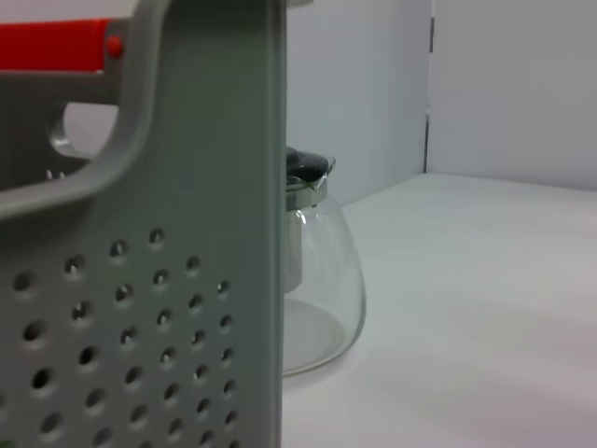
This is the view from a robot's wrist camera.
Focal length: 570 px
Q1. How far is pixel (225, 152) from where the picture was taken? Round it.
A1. Roughly 14 cm from the viewpoint.

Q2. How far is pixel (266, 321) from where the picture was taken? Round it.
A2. Roughly 17 cm from the viewpoint.

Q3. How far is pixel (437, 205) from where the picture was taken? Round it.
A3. Roughly 65 cm from the viewpoint.

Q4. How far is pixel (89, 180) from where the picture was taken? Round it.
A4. Roughly 10 cm from the viewpoint.

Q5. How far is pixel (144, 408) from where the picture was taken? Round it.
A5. Roughly 13 cm from the viewpoint.

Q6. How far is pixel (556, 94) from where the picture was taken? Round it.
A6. Roughly 69 cm from the viewpoint.

